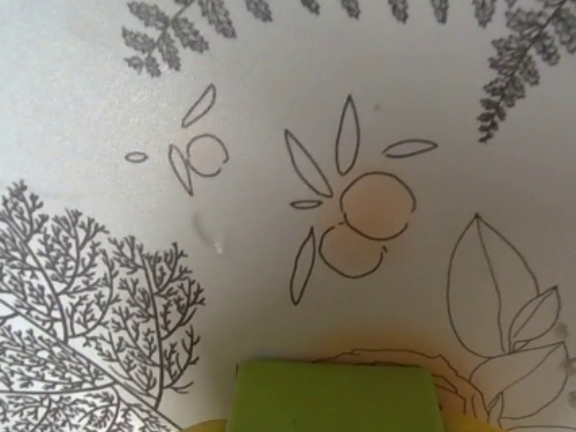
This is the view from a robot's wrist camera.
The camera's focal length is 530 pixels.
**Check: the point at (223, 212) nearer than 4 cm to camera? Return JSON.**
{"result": false}

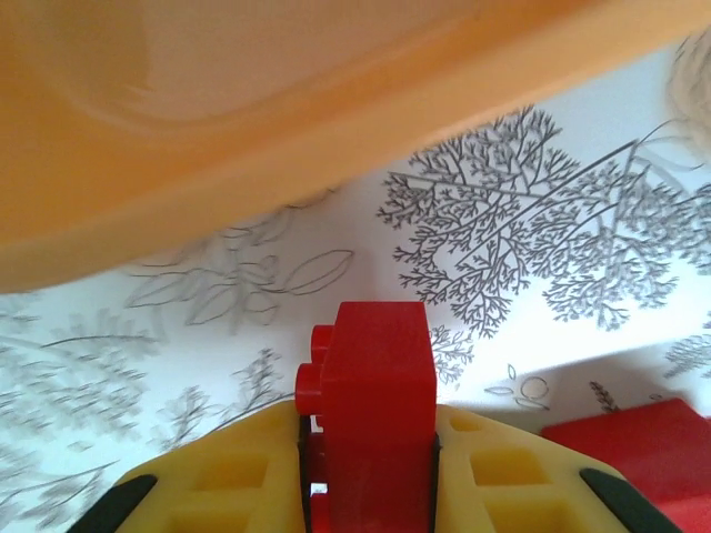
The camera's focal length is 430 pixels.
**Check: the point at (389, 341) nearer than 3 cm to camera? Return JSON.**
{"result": false}

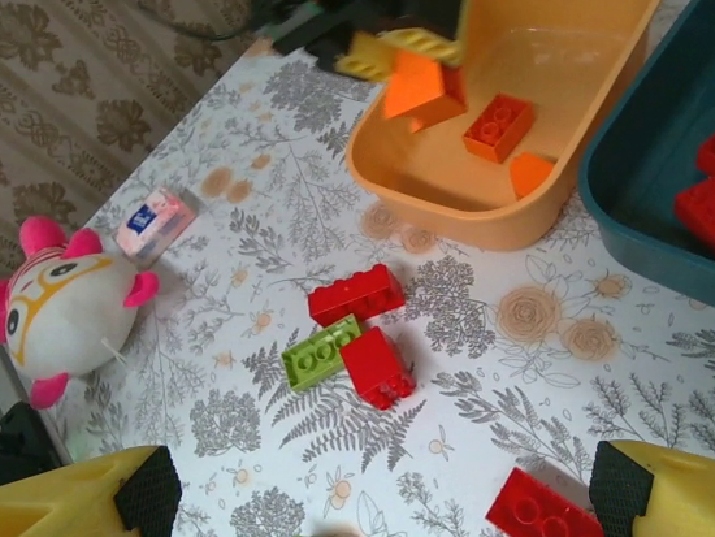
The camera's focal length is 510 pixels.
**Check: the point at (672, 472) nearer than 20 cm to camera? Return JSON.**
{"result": true}

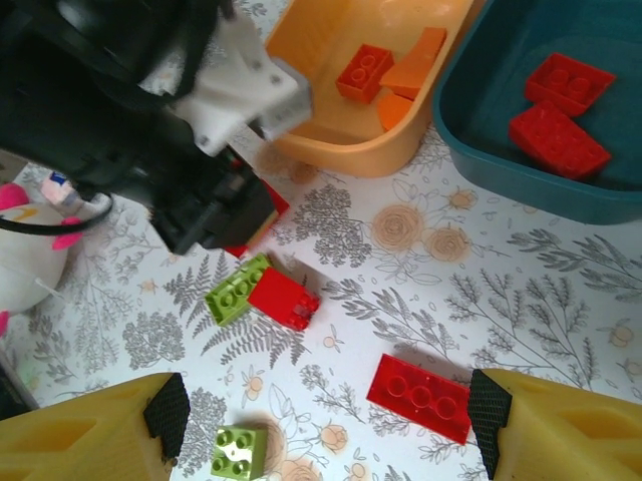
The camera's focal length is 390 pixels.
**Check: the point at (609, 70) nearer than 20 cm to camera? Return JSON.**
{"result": false}

